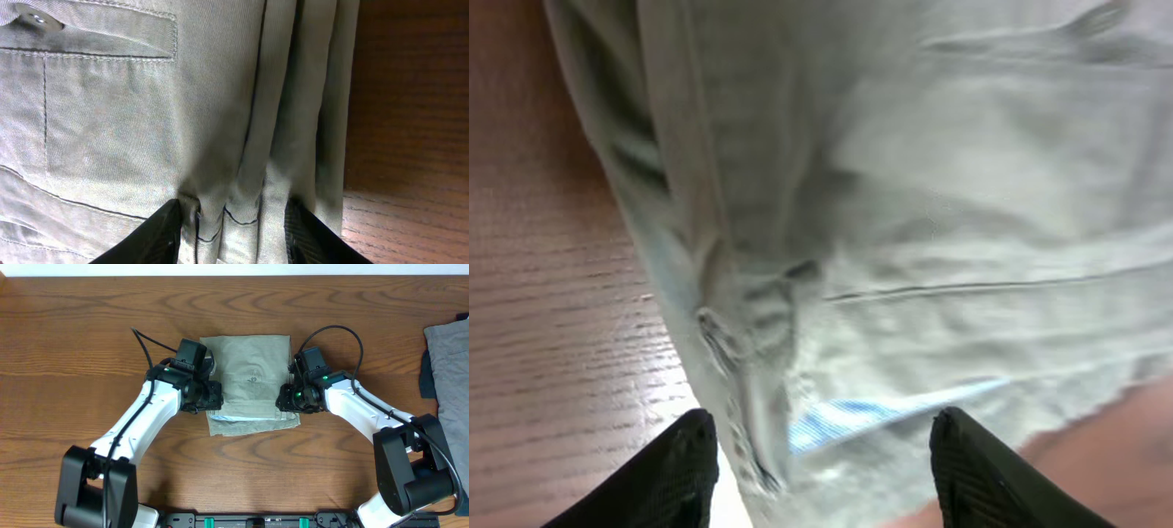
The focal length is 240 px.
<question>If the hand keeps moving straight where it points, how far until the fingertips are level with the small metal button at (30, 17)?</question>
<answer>Roughly 1.9 centimetres</answer>
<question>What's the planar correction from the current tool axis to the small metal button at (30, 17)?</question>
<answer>Left 7.1 centimetres and up 7.3 centimetres</answer>
